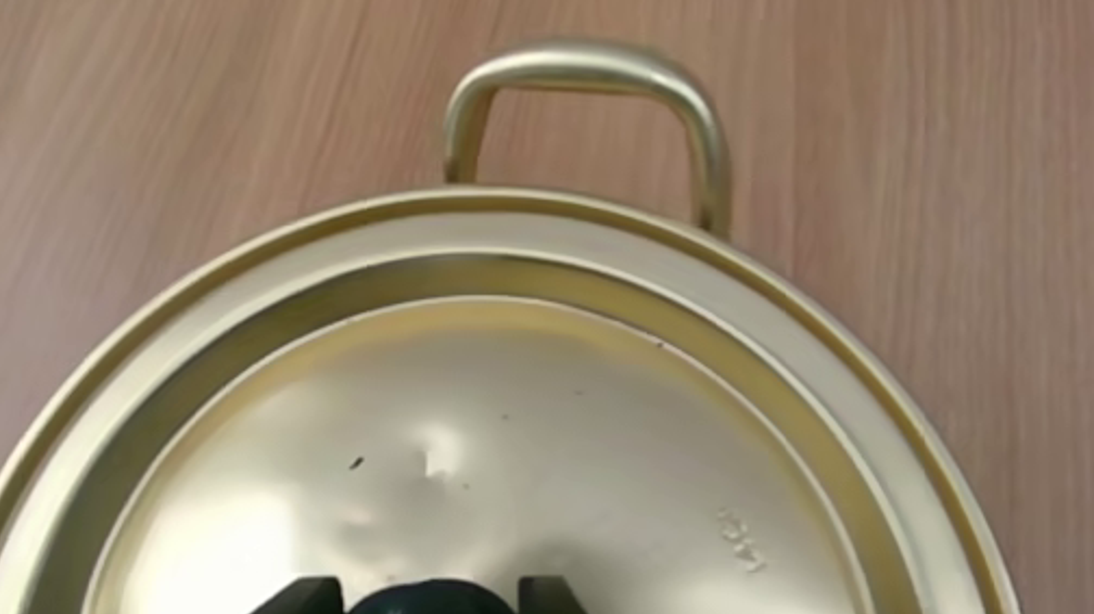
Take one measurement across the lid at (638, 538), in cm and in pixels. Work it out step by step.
Actual size ~ 15.8 cm
Endpoints: (12, 457), (1007, 586)
Size in pixels = sqrt((1007 - 12)**2 + (586 - 457)**2) = 1003 px
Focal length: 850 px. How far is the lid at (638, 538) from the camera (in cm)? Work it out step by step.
Distance = focal length * actual size / size in pixels = 850 * 15.8 / 1003 = 13.4 cm
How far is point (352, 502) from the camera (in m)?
0.140
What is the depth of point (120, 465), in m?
0.143
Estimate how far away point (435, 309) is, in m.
0.150
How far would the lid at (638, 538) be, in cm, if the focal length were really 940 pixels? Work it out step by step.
Distance = focal length * actual size / size in pixels = 940 * 15.8 / 1003 = 14.8 cm
